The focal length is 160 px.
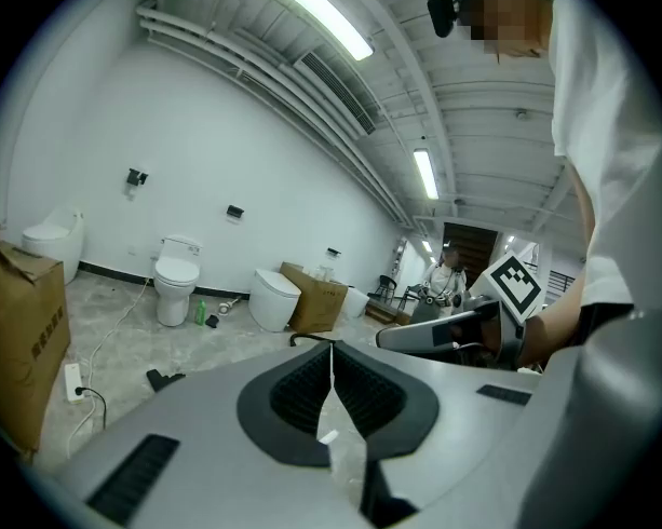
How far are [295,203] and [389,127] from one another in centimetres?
181.0

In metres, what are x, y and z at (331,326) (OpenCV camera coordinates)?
(0.000, 0.845, 2.142)

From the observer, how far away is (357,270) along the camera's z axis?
3.818m

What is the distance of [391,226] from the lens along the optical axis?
4.467m

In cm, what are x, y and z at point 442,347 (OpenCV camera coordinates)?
(9.9, 7.5, 12.1)

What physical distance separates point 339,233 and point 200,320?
8.370 feet

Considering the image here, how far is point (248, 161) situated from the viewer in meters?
1.660

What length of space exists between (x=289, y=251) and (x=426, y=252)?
546.4cm

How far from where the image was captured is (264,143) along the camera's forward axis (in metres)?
1.693

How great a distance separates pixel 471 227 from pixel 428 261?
2859mm

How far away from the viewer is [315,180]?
94.15 inches

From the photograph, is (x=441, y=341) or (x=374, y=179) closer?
(x=441, y=341)

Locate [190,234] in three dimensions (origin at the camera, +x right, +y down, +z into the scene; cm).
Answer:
(-155.8, -32.4, 147.1)

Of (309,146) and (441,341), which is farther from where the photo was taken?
(309,146)

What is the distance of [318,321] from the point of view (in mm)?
1946

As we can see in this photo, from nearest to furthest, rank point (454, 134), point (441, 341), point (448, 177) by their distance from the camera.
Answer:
point (441, 341) < point (454, 134) < point (448, 177)

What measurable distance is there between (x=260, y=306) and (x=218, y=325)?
476 millimetres

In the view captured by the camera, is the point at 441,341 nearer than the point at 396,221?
Yes

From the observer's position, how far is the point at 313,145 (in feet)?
7.122

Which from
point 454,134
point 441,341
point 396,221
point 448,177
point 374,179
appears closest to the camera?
point 441,341

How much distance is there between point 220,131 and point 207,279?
174.9 centimetres

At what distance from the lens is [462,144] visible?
1575 mm

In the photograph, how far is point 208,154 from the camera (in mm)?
1333
